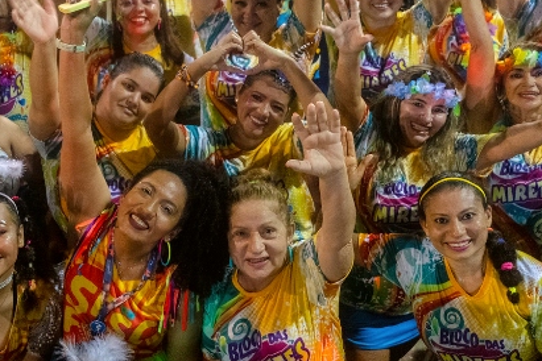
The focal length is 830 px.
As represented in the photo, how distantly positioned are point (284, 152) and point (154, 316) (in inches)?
36.9

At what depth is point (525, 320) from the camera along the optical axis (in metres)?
2.65

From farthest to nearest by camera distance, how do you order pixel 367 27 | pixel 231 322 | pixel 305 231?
pixel 367 27
pixel 305 231
pixel 231 322

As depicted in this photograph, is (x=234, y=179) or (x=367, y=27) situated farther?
(x=367, y=27)

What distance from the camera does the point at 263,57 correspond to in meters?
3.21

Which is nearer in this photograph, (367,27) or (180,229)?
(180,229)

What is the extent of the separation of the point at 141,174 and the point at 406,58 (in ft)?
5.58

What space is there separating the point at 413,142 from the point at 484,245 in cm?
57

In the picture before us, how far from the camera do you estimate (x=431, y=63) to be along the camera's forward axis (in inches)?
157

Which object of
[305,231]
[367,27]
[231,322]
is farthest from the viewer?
[367,27]

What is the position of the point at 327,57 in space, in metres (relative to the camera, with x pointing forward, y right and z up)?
(4.02, 0.26, 0.58)

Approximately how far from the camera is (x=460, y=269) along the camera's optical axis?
2687mm

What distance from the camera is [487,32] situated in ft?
11.8

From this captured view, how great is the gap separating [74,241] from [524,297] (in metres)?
1.50

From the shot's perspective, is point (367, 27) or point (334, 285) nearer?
point (334, 285)

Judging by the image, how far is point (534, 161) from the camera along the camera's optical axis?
10.6ft

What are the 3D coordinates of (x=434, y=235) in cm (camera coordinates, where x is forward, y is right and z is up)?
(266, 50, -17)

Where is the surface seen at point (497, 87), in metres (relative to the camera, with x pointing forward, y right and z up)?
(3.56, 0.92, 0.38)

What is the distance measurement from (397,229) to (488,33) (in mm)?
1032

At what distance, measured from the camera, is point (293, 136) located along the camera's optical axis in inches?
127

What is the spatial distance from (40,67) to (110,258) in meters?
0.84

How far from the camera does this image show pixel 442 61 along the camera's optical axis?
4011mm

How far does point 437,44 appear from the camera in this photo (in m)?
4.04
